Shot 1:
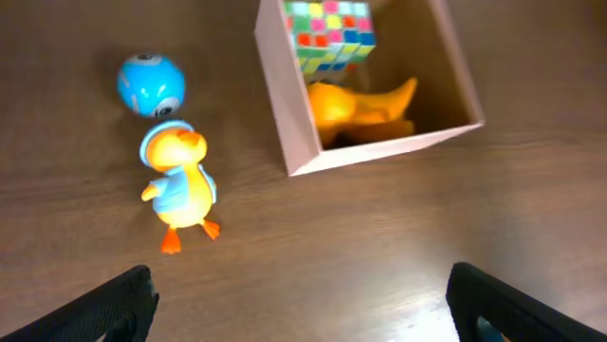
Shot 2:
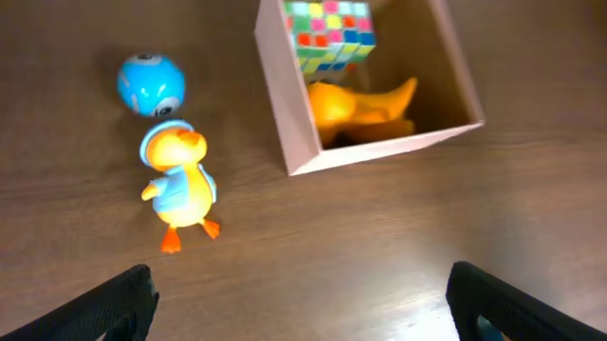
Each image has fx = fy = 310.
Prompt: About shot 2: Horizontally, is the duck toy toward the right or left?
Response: Left.

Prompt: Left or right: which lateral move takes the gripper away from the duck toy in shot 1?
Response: Right.

